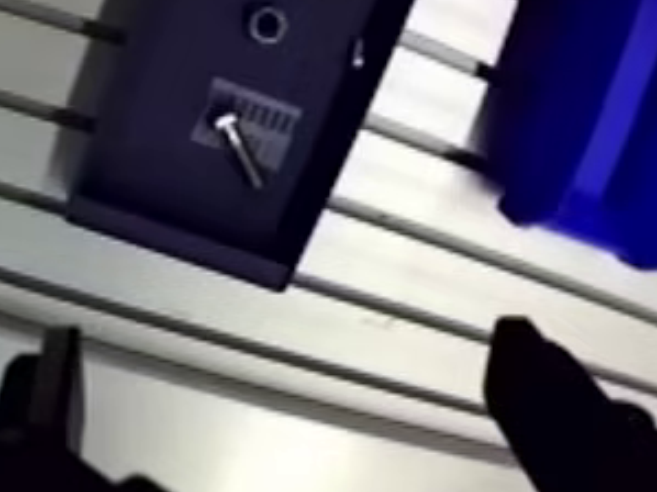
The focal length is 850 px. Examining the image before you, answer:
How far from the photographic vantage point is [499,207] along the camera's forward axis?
0.472 metres

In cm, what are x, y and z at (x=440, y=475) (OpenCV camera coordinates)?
(8.0, 15.4, 55.8)

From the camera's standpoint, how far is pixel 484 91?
18.34 inches

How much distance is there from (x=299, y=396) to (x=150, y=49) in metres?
0.232

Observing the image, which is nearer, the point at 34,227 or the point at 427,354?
the point at 34,227

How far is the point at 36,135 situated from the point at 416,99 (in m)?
0.206

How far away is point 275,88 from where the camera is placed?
0.434 meters

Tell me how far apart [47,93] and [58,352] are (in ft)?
0.987

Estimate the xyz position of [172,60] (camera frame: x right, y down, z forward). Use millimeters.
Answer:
(-78, -95, 417)

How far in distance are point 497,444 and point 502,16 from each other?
0.289 metres

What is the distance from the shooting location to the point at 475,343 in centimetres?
53.0

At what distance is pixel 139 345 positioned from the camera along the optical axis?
0.485m

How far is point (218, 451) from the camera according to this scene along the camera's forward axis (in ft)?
1.684

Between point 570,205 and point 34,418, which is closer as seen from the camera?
point 34,418

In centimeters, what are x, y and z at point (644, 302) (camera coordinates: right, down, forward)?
(21.8, 3.7, 54.6)

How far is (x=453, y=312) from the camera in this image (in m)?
0.517

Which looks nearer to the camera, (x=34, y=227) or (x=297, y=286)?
(x=34, y=227)

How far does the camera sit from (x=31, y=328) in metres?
0.458

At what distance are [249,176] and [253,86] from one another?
4.7 cm

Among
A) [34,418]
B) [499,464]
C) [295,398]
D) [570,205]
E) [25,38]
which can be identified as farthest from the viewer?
[499,464]

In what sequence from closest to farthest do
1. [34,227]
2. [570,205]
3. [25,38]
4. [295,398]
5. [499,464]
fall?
[25,38] < [34,227] < [570,205] < [295,398] < [499,464]

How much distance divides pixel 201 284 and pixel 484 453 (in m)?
0.237

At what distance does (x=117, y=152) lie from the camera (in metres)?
0.429
